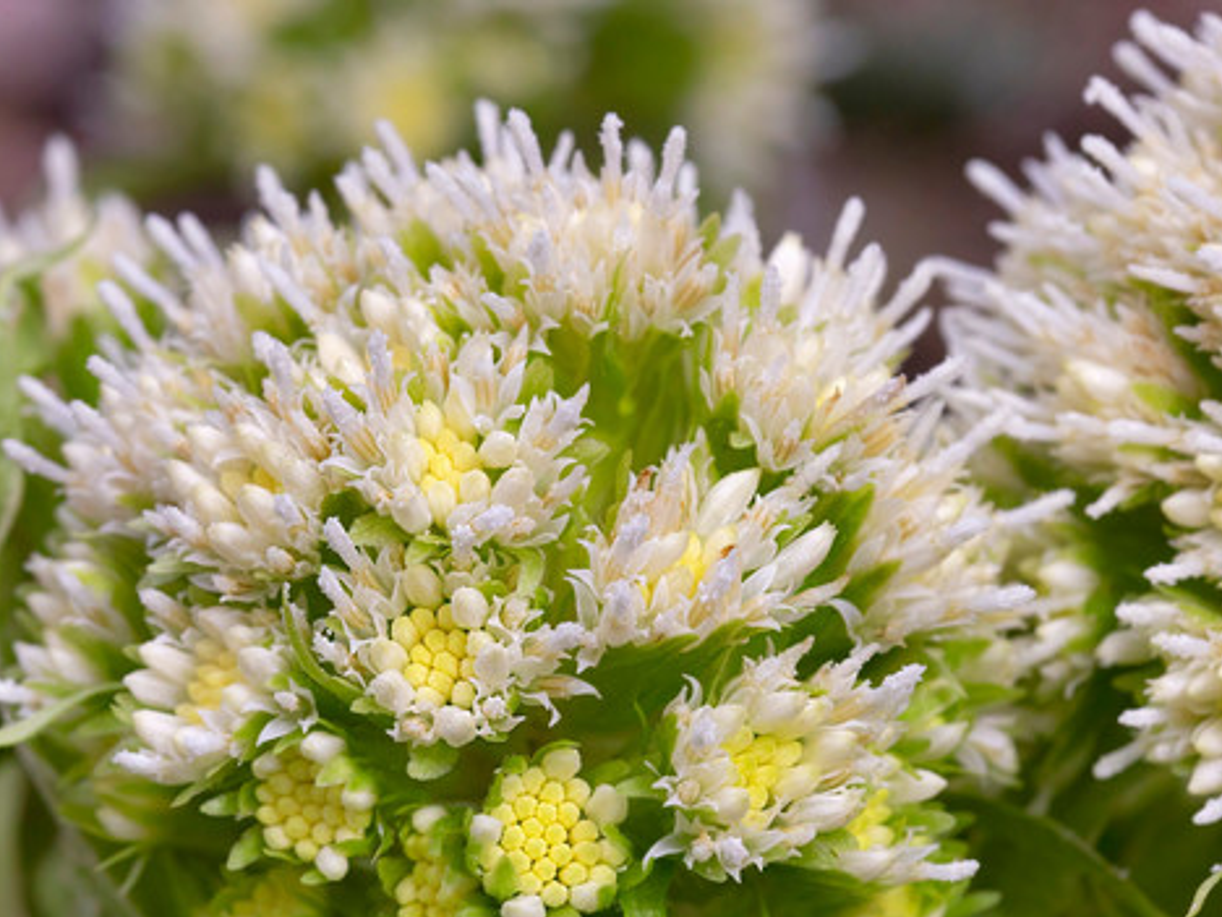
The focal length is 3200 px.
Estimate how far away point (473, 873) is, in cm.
14.9
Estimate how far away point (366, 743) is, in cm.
15.0
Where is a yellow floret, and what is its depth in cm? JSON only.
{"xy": [552, 834], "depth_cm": 14.7}
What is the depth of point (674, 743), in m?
0.15
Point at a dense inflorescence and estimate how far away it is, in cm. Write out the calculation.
Position in the image: (531, 589)
Endpoints: (37, 385), (1001, 769)
Span in pixels = √((1001 − 37)² + (769 − 385)²) = 1038 px
Real span ≈ 4.9 cm
Distance = focal length × real span ÷ span in pixels = 3200 × 4.9 ÷ 1038 = 15.1 cm
